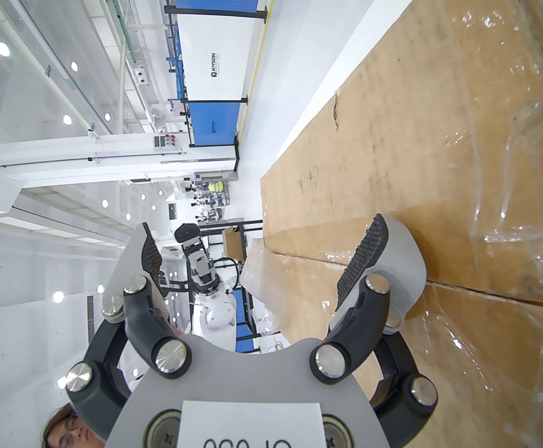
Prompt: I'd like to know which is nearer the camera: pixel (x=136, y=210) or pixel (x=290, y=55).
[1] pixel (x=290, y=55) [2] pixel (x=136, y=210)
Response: [1] pixel (x=290, y=55)

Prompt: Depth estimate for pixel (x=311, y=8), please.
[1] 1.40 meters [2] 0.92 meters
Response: [1] 1.40 meters

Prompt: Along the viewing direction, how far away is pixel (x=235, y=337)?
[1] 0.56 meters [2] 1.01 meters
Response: [1] 0.56 meters

